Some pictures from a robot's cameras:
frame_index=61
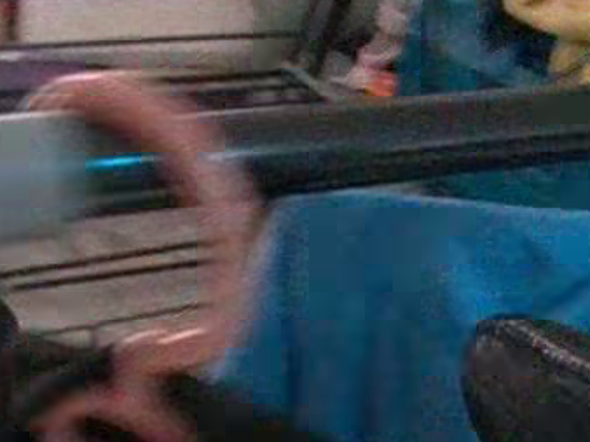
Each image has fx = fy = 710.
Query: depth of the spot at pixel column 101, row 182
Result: roughly 12.4 centimeters
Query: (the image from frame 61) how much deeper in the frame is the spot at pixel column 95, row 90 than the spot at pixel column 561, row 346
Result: roughly 3.6 centimeters
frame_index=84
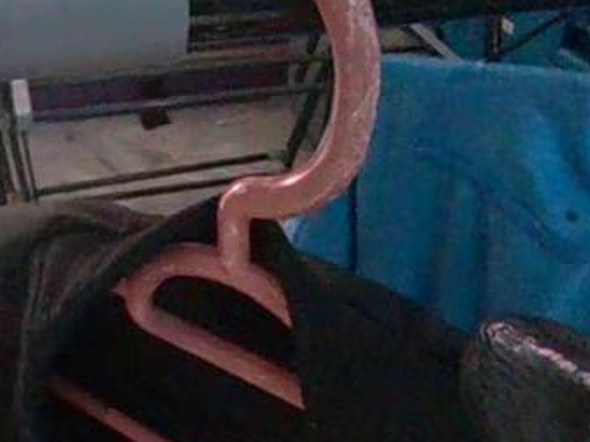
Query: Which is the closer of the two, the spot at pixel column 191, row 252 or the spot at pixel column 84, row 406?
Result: the spot at pixel column 191, row 252
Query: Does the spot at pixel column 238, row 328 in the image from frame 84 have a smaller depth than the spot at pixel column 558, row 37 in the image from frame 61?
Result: yes
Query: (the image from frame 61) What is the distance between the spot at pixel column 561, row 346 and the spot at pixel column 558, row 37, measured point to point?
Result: roughly 83.6 centimeters
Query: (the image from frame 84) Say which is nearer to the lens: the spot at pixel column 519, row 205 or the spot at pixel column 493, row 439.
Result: the spot at pixel column 493, row 439
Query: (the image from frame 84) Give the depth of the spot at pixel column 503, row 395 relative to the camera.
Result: roughly 9.1 centimeters
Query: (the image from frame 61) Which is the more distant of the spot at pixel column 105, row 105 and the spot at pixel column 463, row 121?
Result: the spot at pixel column 463, row 121
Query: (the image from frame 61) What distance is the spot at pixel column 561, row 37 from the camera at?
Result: roughly 84.4 centimeters
